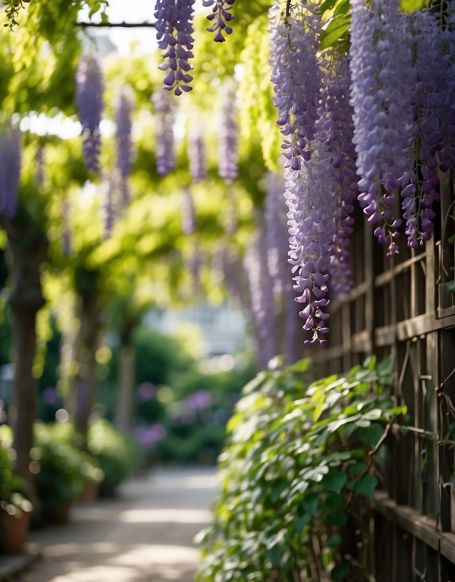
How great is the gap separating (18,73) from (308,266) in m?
2.23

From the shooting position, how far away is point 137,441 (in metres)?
14.7

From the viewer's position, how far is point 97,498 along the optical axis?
1209 centimetres

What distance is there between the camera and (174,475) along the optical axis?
18.4 metres

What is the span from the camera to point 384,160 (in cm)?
174

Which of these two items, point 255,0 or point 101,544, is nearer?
point 255,0

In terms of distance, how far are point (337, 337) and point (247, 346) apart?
18.6 m

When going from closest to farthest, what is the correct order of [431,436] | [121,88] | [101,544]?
[431,436], [121,88], [101,544]

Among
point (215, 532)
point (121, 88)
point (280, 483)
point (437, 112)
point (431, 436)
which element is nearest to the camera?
point (437, 112)

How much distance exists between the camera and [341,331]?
17.4 feet

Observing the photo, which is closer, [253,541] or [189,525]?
[253,541]

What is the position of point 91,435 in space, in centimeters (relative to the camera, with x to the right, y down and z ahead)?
(-202, 214, 1222)

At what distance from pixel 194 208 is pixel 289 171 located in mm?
6136

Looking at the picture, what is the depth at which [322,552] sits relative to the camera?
3.74 metres

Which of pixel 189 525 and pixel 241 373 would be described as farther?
pixel 241 373

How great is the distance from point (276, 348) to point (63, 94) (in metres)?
3.01

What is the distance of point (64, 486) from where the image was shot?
27.7ft

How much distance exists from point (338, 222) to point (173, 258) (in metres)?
8.94

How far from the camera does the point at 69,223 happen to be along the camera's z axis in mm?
7499

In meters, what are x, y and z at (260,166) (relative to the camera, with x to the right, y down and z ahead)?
(0.27, -1.01, 6.73)

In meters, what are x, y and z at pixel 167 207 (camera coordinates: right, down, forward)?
(-0.69, -0.96, 9.46)

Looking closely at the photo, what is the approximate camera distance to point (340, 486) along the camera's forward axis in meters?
2.65

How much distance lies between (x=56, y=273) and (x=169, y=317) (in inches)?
1179
